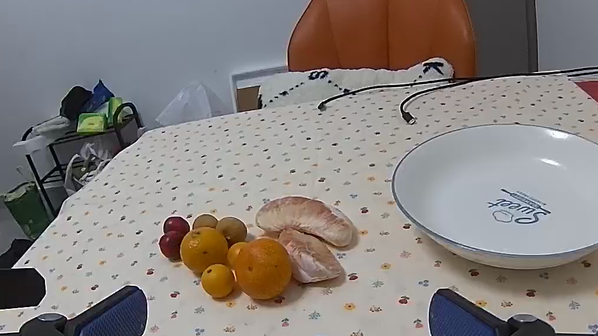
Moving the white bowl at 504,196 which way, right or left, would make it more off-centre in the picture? right
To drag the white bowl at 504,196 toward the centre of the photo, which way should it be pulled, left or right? left
